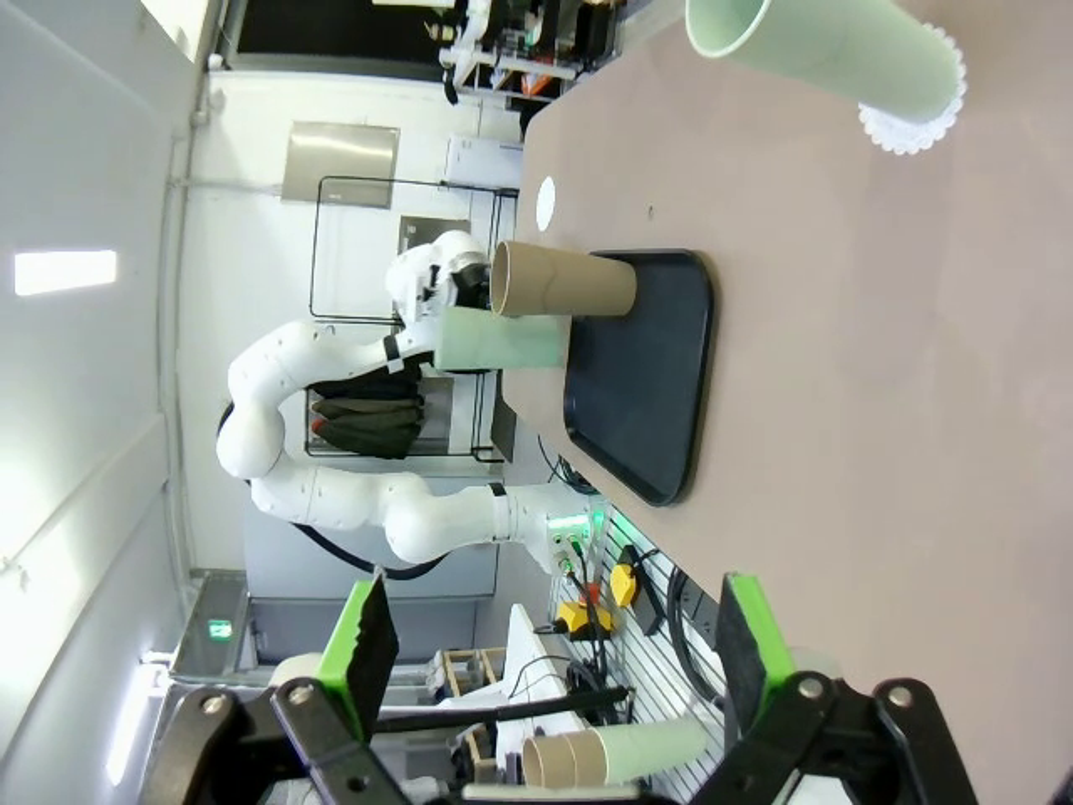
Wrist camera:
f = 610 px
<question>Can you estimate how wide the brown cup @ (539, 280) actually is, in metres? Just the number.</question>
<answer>0.072</answer>
